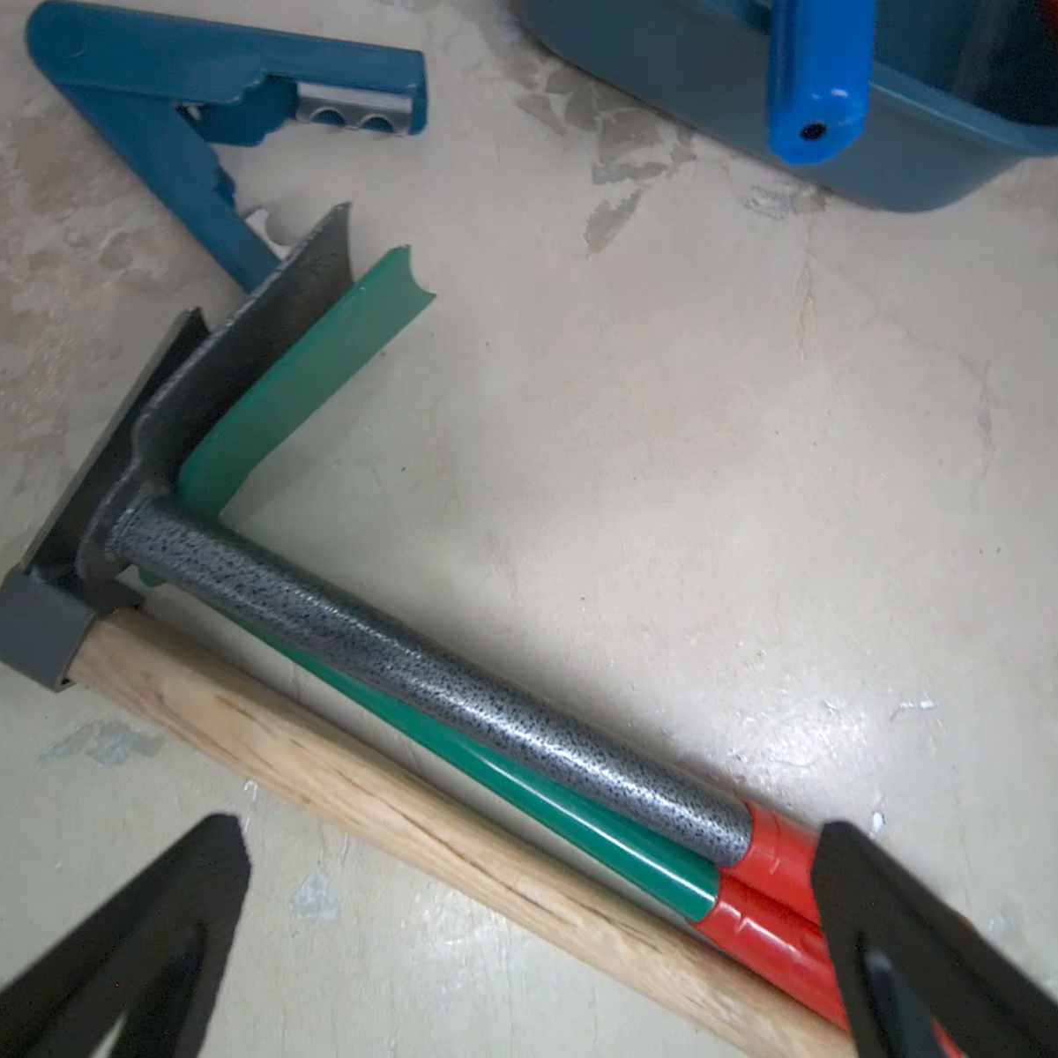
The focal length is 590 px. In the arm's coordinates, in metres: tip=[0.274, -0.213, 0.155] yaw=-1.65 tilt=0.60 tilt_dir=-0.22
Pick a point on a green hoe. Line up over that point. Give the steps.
Green hoe: at (303, 366)
Going straight down, the gripper lands at: (509, 720)
Offset right in the picture ≈ -0.067 m
Offset up in the picture ≈ 0.107 m
Picture right, in the arm's axes = (cos(yaw), sin(yaw)) = (cos(-1.65), sin(-1.65)) = (-0.079, -0.997)
Picture up, in the arm's axes = (-sin(yaw), cos(yaw)) = (0.997, -0.079)
Move = offset right · picture right + offset up · picture up = -0.067 · (-0.079, -0.997) + 0.107 · (0.997, -0.079) = (0.112, 0.058) m
Target = tip + move = (0.274, -0.213) + (0.112, 0.058) = (0.386, -0.155) m
Length of the move = √(0.112² + 0.058²) = 0.126 m
Lined up before moving (within 0.02 m)? 0.126 ≥ 0.02, so no
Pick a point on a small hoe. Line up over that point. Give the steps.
Small hoe: at (430, 678)
Going straight down, the gripper lands at: (509, 720)
Offset right in the picture ≈ -0.025 m
Offset up in the picture ≈ 0.013 m
Picture right, in the arm's axes = (cos(yaw), sin(yaw)) = (cos(-1.65), sin(-1.65)) = (-0.079, -0.997)
Picture up, in the arm's axes = (-sin(yaw), cos(yaw)) = (0.997, -0.079)
Move = offset right · picture right + offset up · picture up = -0.025 · (-0.079, -0.997) + 0.013 · (0.997, -0.079) = (0.015, 0.024) m
Target = tip + move = (0.274, -0.213) + (0.015, 0.024) = (0.289, -0.189) m
Length of the move = √(0.015² + 0.024²) = 0.028 m
Lined up before moving (within 0.02 m)? 0.028 ≥ 0.02, so no
